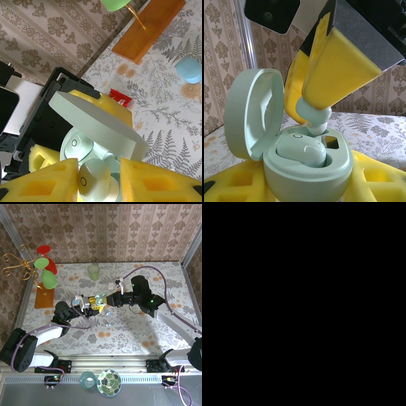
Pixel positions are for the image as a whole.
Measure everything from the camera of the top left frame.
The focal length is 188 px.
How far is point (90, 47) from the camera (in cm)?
72.0
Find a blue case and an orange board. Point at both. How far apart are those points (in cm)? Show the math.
Blue case: at (190, 70), depth ≈ 36.5 cm
Orange board: at (149, 21), depth ≈ 54.3 cm
Difference across the image ≈ 17.0 cm
Depth difference = 54.3 − 36.5 = 17.8 cm
Distance = √(difference across the image² + depth difference²) = √(17.0² + 17.8²) = 24.6 cm
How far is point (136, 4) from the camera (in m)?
0.706
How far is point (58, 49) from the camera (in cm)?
67.5
